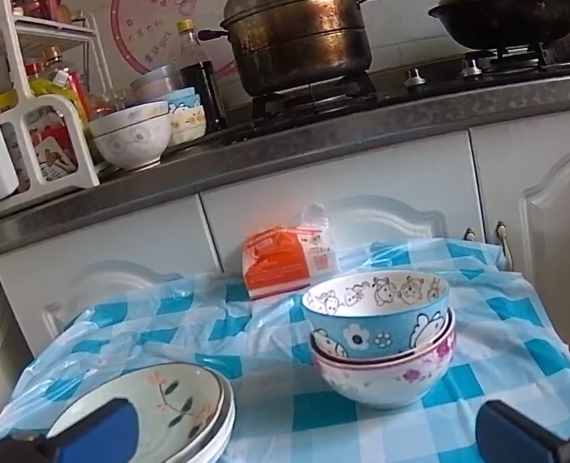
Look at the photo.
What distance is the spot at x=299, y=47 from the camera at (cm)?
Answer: 79.3 cm
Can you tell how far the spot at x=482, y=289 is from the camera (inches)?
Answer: 20.8 in
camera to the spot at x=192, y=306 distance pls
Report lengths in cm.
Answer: 68.9 cm
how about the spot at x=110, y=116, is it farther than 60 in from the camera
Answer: no
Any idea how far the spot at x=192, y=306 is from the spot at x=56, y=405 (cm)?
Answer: 24.0 cm
